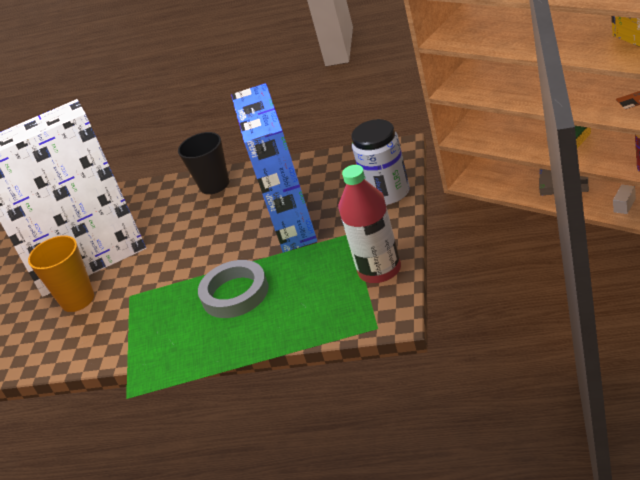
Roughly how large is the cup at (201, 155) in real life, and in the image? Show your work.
Physical span ≈ 11.1 cm
Edges: (197, 134), (209, 194)
Span in the image = √((209 - 197)² + (194 - 134)²) = 61 px
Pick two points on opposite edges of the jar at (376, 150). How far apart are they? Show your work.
Physical span ≈ 14.2 cm
Edges: (369, 120), (390, 204)
Span in the image = √((390 - 369)² + (204 - 120)²) = 87 px
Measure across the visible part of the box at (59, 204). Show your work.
Physical span ≈ 28.3 cm
Edges: (22, 123), (91, 273)
Span in the image = √((91 - 22)² + (273 - 123)²) = 165 px
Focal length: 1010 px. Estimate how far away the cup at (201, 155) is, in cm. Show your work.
Distance = focal length · physical span / span in the image = 1010 · 11.1 / 61 = 183.8 cm
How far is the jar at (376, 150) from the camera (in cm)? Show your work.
Distance = focal length · physical span / span in the image = 1010 · 14.2 / 87 = 164.9 cm
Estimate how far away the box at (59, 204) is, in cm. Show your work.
Distance = focal length · physical span / span in the image = 1010 · 28.3 / 165 = 173.2 cm
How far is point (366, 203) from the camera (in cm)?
143.7
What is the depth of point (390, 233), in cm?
148.4
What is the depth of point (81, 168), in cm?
161.0
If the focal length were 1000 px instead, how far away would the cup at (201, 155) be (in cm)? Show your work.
Distance = focal length · physical span / span in the image = 1000 · 11.1 / 61 = 182.0 cm
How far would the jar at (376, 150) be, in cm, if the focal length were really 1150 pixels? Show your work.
Distance = focal length · physical span / span in the image = 1150 · 14.2 / 87 = 187.7 cm
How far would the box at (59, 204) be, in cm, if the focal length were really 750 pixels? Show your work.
Distance = focal length · physical span / span in the image = 750 · 28.3 / 165 = 128.6 cm
